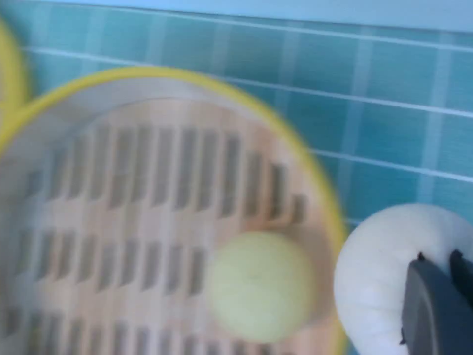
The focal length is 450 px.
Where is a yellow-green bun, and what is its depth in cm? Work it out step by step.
Position in the image: (261, 282)
Edge pixels: (209, 291), (315, 282)
Apparent size = √((315 − 209)² + (291 − 282)²) = 106 px
Actual size ≈ 5.3 cm
Distance = focal length × actual size / apparent size = 450 × 5.3 / 106 = 22.5 cm
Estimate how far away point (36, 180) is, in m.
0.283
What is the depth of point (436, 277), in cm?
9.7
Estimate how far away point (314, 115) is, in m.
0.289
